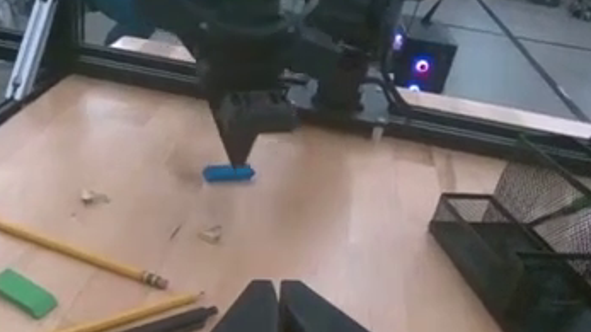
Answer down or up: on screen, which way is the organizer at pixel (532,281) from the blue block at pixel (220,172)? down
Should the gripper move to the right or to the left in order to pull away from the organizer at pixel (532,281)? left
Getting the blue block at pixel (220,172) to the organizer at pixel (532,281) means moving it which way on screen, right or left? right
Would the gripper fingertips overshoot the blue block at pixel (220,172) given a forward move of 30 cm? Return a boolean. false
